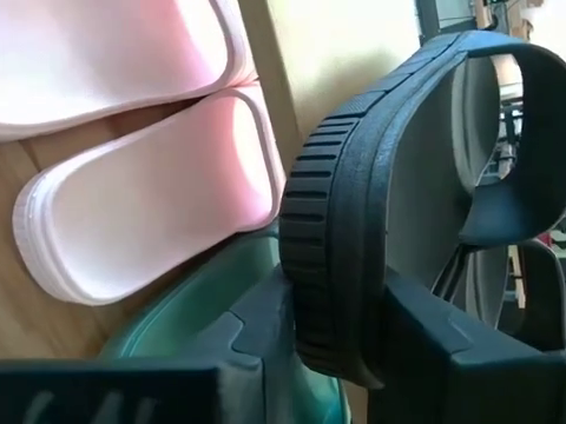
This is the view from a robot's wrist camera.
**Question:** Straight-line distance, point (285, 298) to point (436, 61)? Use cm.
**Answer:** 10.3 cm

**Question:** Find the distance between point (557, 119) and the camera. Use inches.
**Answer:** 6.4 in

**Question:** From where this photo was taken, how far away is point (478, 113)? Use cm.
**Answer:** 20.0 cm

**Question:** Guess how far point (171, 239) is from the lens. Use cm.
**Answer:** 23.0 cm

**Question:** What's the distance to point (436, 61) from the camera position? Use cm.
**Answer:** 13.2 cm

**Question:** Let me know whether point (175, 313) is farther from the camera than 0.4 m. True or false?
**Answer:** false

